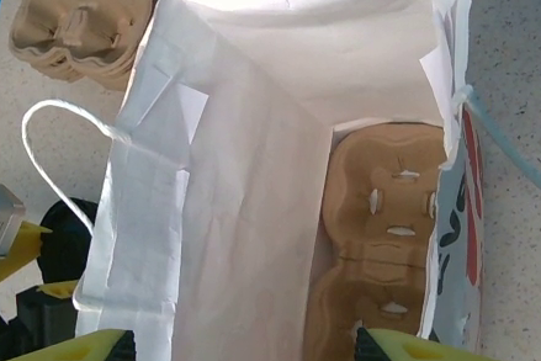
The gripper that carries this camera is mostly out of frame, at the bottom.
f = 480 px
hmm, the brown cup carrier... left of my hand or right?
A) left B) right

B)

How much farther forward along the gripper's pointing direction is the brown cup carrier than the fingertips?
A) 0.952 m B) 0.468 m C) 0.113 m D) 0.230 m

D)

